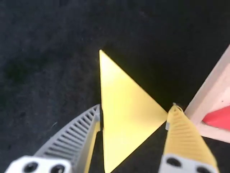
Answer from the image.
Estimate depth: the surface at (194, 39). Use centimeters. Digits only.
9.1
How far is the surface at (65, 166) located from the surface at (160, 41)? Use centimeters. Digits only.
7.8
Is the surface at (44, 37) or is the surface at (65, 166) the farther one from the camera?
surface at (44, 37)
What's the length of the vector from the surface at (91, 26) to the surface at (175, 136)? Use centimeters. Digits only.
7.6
